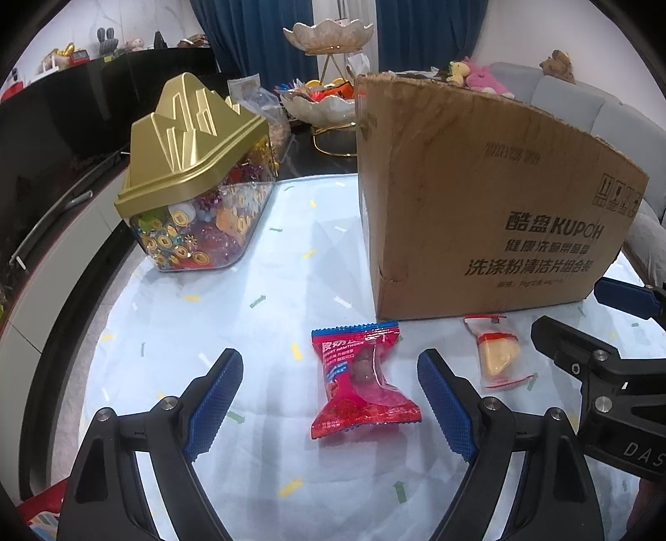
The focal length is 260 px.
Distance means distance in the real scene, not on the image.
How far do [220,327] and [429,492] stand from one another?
188 millimetres

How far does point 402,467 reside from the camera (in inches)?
4.49

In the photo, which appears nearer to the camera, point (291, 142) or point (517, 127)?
point (517, 127)

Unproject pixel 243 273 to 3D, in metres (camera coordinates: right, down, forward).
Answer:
(-0.080, -0.009, 0.229)

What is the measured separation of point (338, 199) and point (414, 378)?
226mm

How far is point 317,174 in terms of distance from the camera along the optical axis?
14.43 inches

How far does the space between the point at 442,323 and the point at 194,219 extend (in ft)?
0.719

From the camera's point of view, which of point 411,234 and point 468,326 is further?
point 468,326

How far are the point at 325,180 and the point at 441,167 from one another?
0.888 ft

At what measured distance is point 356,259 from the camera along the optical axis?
22.8 cm

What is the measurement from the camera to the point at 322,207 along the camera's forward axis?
0.291m

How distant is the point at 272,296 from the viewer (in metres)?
0.207

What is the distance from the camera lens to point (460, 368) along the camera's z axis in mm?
151

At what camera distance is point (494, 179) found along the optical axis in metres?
0.092

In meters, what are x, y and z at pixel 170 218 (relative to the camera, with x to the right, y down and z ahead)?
(-0.140, -0.056, 0.188)

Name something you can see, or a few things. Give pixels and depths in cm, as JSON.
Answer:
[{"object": "gold-lidded candy jar", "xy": [195, 182], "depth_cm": 16.6}, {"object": "desk", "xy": [291, 233], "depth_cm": 26.2}, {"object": "red snack packet", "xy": [362, 380], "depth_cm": 12.7}]

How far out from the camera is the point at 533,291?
15.2cm

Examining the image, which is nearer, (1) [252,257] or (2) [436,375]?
(2) [436,375]
